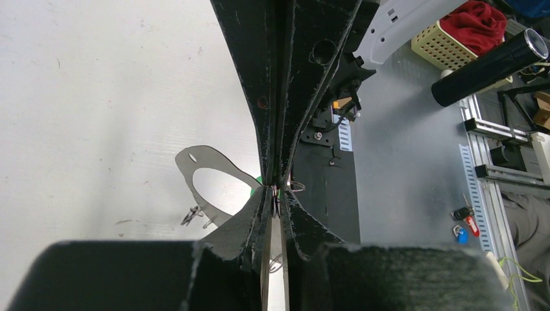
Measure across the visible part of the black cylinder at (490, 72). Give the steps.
Real size ≈ 6.4 cm
Endpoints: (482, 56), (495, 82)
Size in pixels = √((495 - 482)² + (82 - 56)²) = 29 px
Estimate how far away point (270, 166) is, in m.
0.139
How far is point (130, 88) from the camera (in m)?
0.405
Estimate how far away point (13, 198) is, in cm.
31.3
